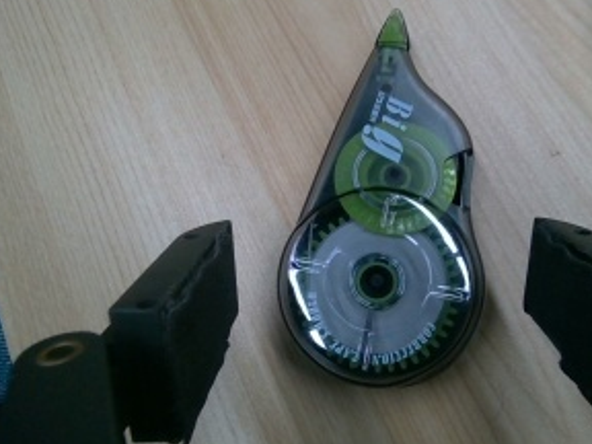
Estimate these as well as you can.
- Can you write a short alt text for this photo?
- Correction tape lying on a wooden surface between black gripper fingers.
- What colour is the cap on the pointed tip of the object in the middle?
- The cap on the tip is green.
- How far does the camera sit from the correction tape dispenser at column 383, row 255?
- Depth: 10.5 cm.
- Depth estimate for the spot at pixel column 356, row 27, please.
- Depth: 14.0 cm.
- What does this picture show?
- A correction tape dispenser with a see-through case lies on a light wooden surface between the two black jaws of a gripper.
